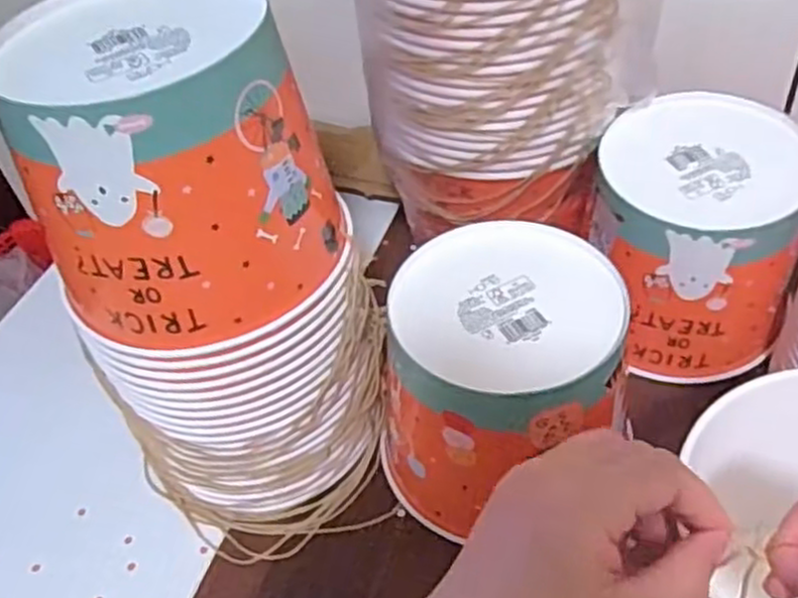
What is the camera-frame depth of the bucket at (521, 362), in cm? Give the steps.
Opposite edges: (461, 226), (461, 543)
Real size across the view ≈ 19.2 cm
Apparent size = 543 - 226 = 317 px
Focal length ≈ 760 px
Distance from the camera = focal length × real size / apparent size = 760 × 19.2 / 317 = 46.0 cm
